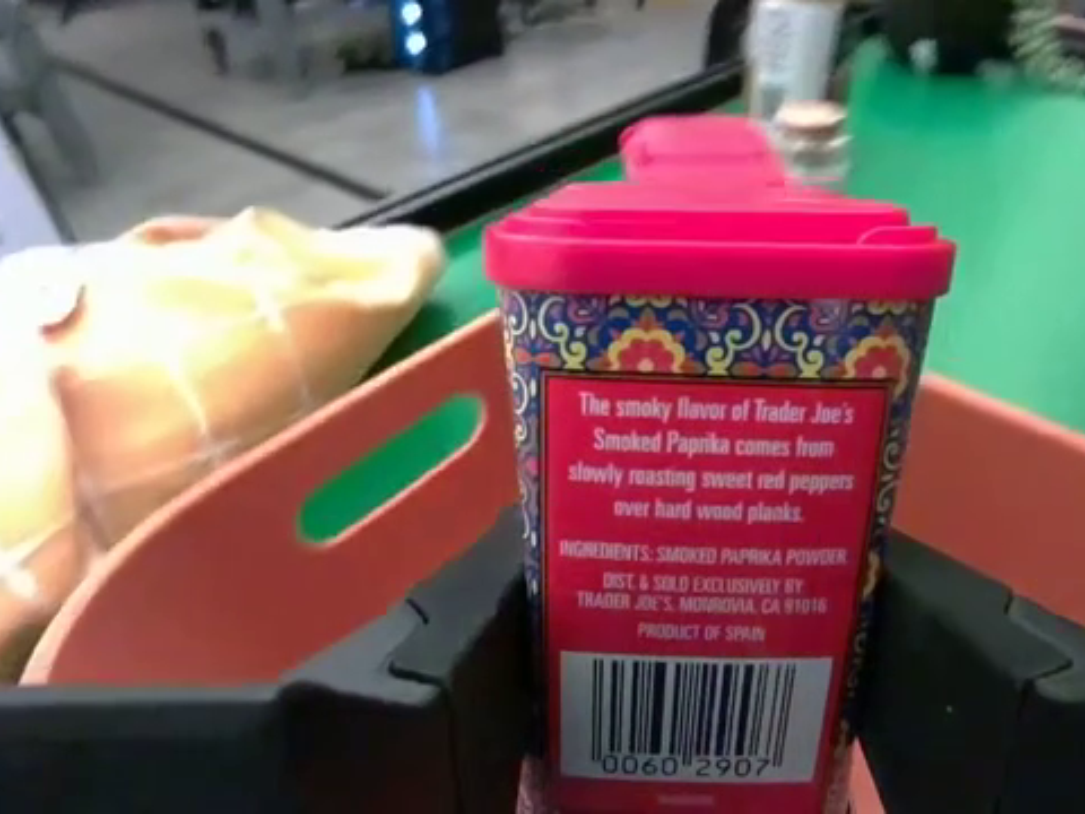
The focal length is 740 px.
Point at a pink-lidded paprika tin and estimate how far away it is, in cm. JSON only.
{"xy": [713, 430], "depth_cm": 7.1}
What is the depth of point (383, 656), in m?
0.062
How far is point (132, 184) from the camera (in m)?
2.632
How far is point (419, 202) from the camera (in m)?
0.355
